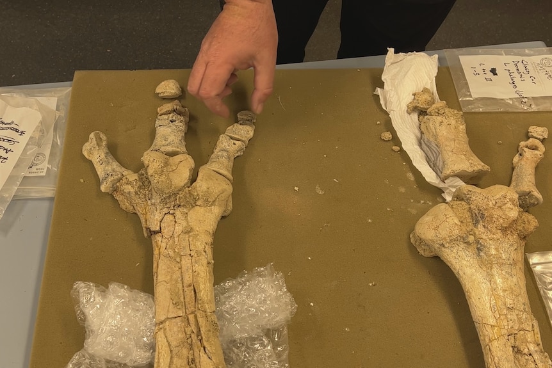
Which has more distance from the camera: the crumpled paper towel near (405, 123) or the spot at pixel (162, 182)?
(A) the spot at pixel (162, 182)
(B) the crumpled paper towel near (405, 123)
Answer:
B
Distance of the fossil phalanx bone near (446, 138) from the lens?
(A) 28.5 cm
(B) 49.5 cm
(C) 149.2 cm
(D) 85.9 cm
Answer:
D
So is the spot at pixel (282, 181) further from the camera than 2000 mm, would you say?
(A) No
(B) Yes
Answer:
A
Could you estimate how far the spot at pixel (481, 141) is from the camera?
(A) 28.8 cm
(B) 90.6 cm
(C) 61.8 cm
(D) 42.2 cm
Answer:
B
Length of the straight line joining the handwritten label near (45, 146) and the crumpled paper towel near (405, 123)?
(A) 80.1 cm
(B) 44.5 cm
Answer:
B
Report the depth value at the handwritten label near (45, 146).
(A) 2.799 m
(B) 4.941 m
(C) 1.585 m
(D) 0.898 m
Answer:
D
